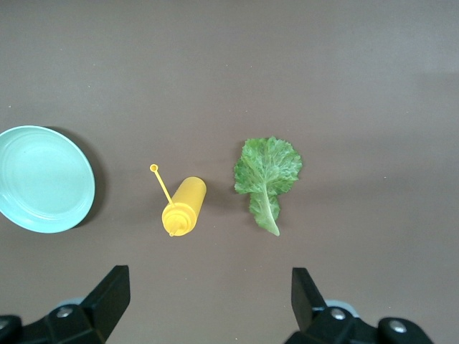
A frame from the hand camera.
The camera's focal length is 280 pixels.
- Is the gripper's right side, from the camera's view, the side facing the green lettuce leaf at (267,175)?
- Yes
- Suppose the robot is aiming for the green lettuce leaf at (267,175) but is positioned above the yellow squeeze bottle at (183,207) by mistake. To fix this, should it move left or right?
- Right
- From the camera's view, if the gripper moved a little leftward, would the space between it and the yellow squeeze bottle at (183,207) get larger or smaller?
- Smaller
